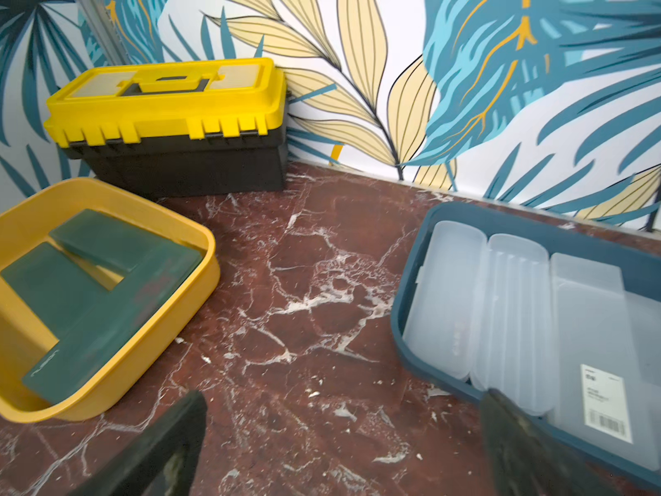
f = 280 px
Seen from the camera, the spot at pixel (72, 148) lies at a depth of 449 millimeters.
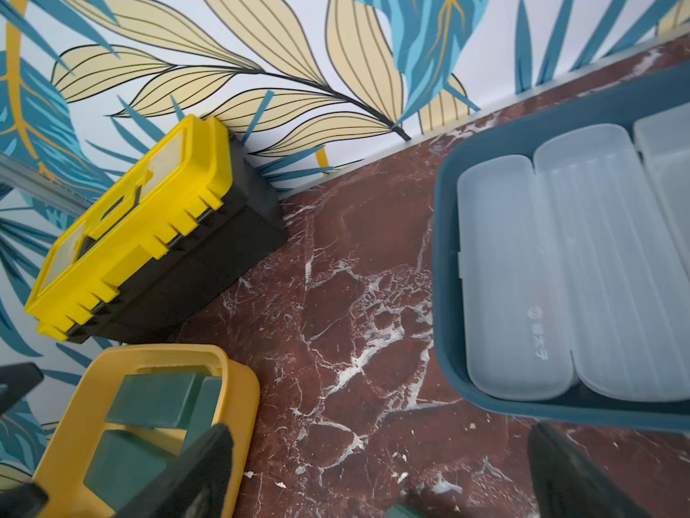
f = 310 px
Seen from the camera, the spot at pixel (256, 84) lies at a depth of 470 millimeters.
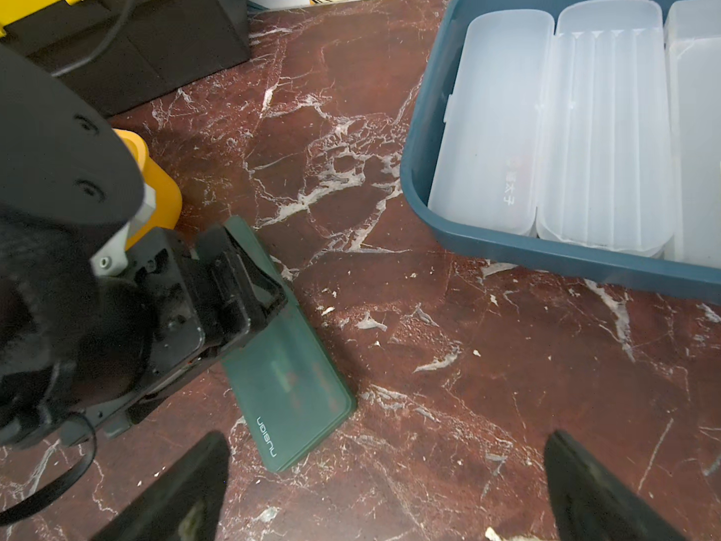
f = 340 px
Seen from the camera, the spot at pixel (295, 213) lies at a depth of 339 millimeters.
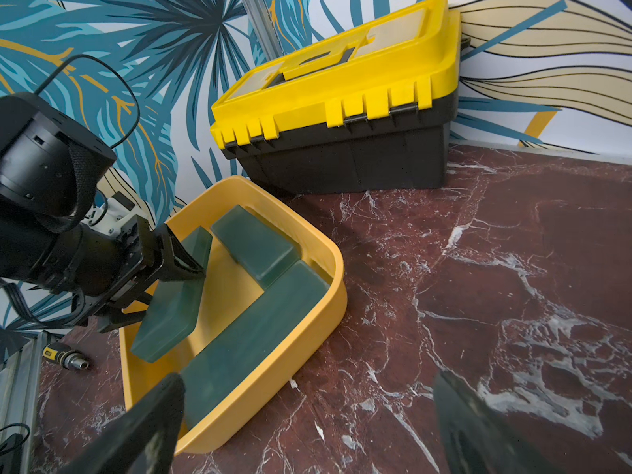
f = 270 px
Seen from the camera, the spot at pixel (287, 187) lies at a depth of 483 millimeters.
